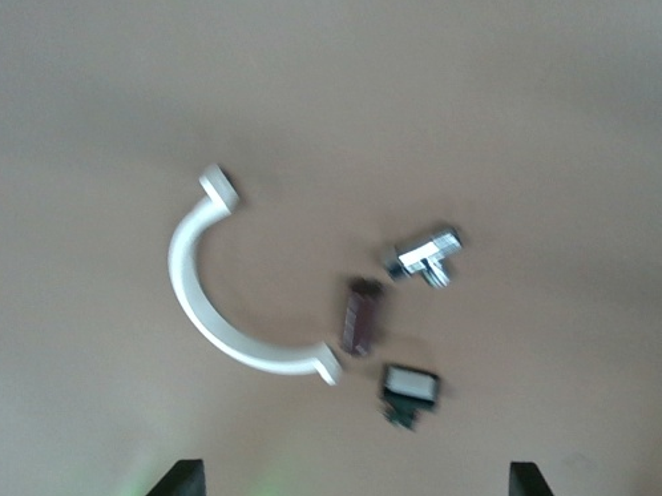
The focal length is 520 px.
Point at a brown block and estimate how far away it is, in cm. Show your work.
Pixel: (362, 314)
Opposite edges: (356, 357), (368, 278)
Size in the image = sqrt((368 - 356)^2 + (357 - 278)^2) = 80 px
Real size: about 6.8 cm
Depth = focal length * real size / size in the image = 520 * 6.8 / 80 = 44.2 cm
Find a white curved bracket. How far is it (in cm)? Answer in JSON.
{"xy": [202, 309], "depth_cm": 44.5}
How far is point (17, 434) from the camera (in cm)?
58.7
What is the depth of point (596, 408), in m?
0.458
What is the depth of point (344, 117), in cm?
35.6
